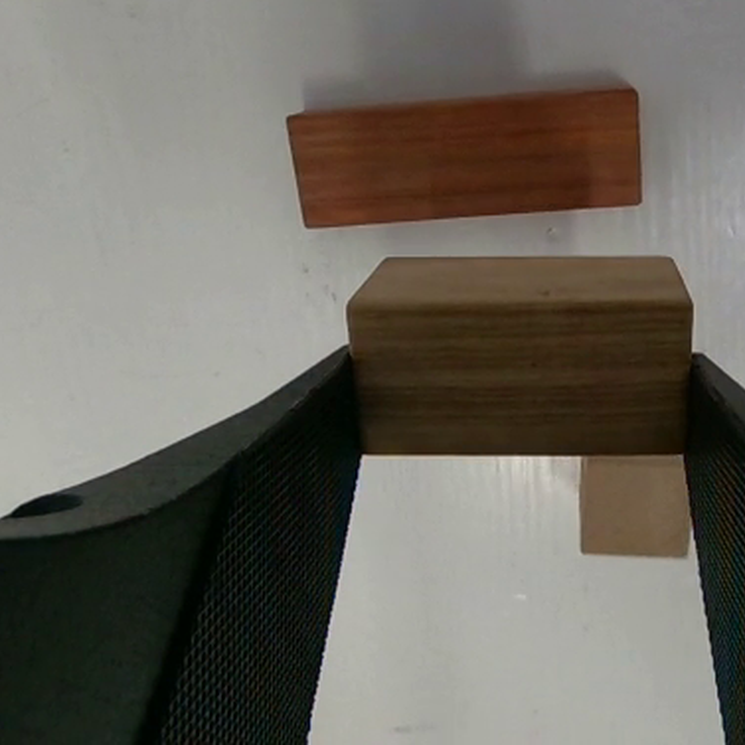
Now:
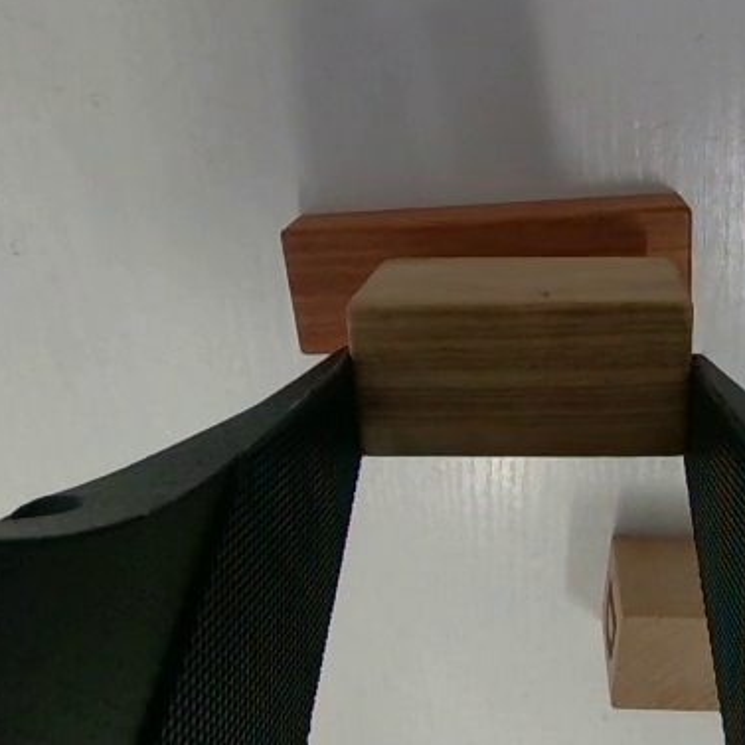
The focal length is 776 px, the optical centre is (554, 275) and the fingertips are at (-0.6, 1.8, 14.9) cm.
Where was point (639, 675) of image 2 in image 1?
[604, 521]
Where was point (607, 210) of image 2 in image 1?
[565, 94]
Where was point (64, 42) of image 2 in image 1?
out of view
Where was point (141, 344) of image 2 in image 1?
[168, 226]
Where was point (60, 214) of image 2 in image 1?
[102, 113]
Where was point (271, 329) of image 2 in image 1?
[278, 205]
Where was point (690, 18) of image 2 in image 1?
out of view
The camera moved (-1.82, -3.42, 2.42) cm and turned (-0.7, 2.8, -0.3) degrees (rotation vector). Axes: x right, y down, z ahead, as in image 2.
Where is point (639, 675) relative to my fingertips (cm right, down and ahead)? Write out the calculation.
In image 1: (604, 521)
Lens distortion: small
Corrected for the turn = (604, 521) rotated by (0.7, -2.8, 0.3) degrees = (565, 510)
Parallax in y = 510 - 675 = -165 px
Pixels from centre = 510 - 275 = 235 px
Depth = (focal length * move down - pixels from centre * move ahead) / parallax = (776 * (-3.42) - 235 * 2.42) / (-165) = (-2653.92 - 568.7) / (-165) = -3222.62 / (-165) = 19.5 cm
Right of the camera = (x - centre x) * depth / focal length = (639 - 554) * 19.5 / 776 = 2.1 cm
Down from the camera = (y - centre y) * depth / focal length = (675 - 275) * 19.5 / 776 = 10.1 cm
From the fingertips = (right, down, depth) - fingertips = (2.1, 10.1, 19.5) - (-0.6, 1.8, 14.9) = (2.7, 8.3, 4.6) cm
Is that point where the fingertips would close? no
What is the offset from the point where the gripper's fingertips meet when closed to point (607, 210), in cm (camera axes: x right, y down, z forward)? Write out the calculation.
In image 1: (565, 94)
Lens distortion: small
Corrected for the turn = (565, 94) rotated by (0.7, -2.8, 0.3) degrees = (528, 84)
Parallax in y = 84 - 210 = -126 px
Pixels from centre = 84 - 275 = -191 px
Depth = (focal length * move down - pixels from centre * move ahead) / parallax = (776 * (-3.42) - (-191) * 2.42) / (-126) = (-2653.92 - (-462.22)) / (-126) = -2191.7 / (-126) = 17.4 cm
Right of the camera = (x - centre x) * depth / focal length = (607 - 554) * 17.4 / 776 = 1.2 cm
Down from the camera = (y - centre y) * depth / focal length = (210 - 275) * 17.4 / 776 = -1.5 cm
From the fingertips = (right, down, depth) - fingertips = (1.2, -1.5, 17.4) - (-0.6, 1.8, 14.9) = (1.8, -3.3, 2.5) cm
Is that point where the fingertips would close? no
